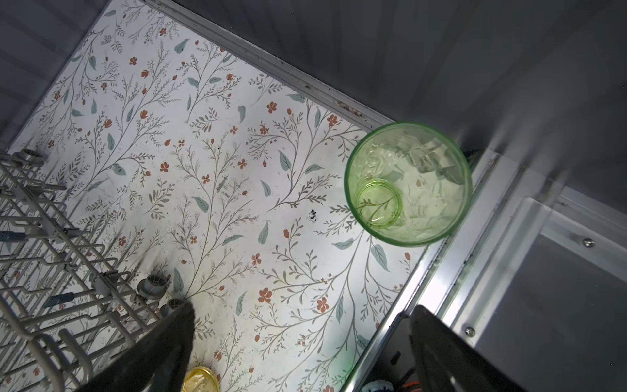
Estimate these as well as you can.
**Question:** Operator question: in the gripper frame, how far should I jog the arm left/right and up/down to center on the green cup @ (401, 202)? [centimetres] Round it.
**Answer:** right by 12, down by 5

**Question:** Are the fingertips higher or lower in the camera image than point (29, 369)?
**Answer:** higher

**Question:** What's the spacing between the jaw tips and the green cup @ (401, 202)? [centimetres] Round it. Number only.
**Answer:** 22

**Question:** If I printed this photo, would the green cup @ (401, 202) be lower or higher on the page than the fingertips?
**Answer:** higher

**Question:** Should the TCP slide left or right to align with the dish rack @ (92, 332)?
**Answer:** left

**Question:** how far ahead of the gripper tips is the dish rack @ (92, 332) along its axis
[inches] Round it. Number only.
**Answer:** 6

